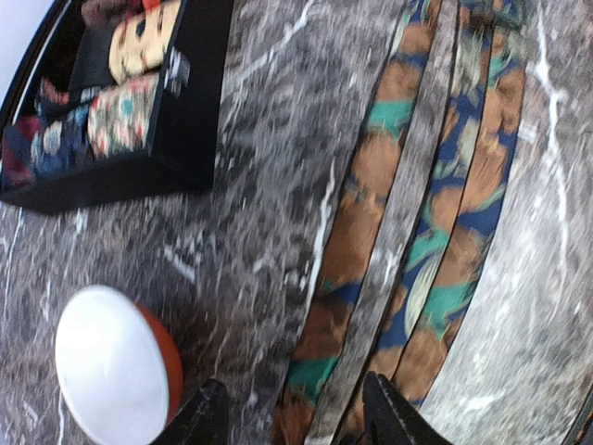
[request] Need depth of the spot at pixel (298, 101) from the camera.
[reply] 23.5 centimeters
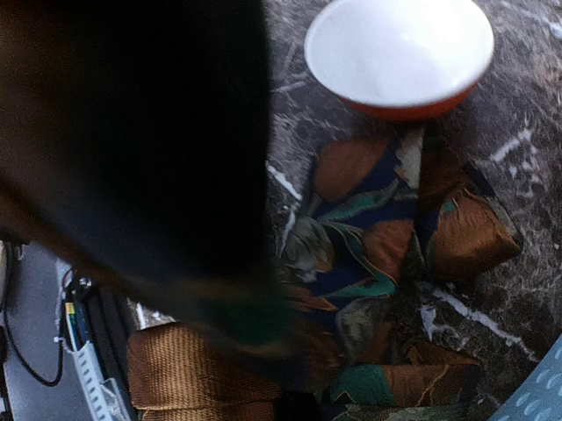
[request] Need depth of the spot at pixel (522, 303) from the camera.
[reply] 12.0 centimeters
